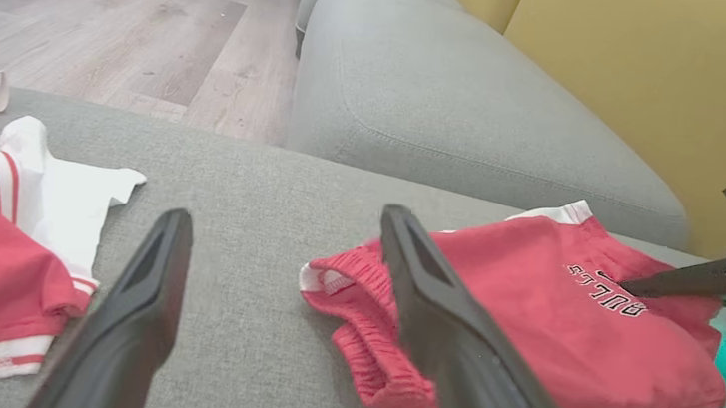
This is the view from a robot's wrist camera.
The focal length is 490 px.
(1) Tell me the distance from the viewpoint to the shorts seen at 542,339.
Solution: 25.6 centimetres
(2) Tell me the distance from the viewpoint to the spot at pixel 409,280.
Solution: 8.6 centimetres
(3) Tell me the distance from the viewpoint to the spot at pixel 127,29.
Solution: 152.5 centimetres
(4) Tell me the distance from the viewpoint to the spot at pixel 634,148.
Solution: 98.0 centimetres
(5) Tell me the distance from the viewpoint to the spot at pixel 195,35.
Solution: 169.3 centimetres
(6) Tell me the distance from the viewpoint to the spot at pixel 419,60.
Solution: 88.1 centimetres
